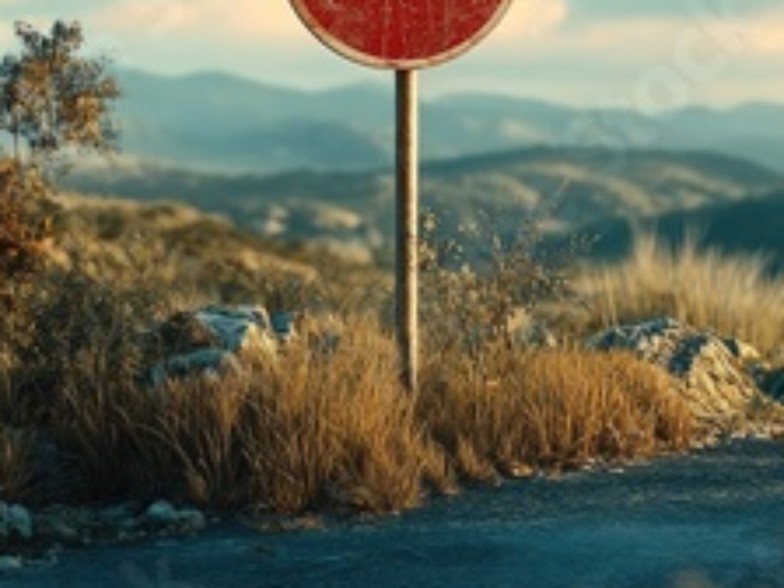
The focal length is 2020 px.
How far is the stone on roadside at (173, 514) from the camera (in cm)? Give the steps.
Endpoints: (143, 510), (205, 526)
Physical size ~ 28.3 cm
Apparent size = sqrt((205 - 143)**2 + (526 - 510)**2) = 64 px
Depth = focal length * physical size / apparent size = 2020 * 28.3 / 64 = 893.2 cm
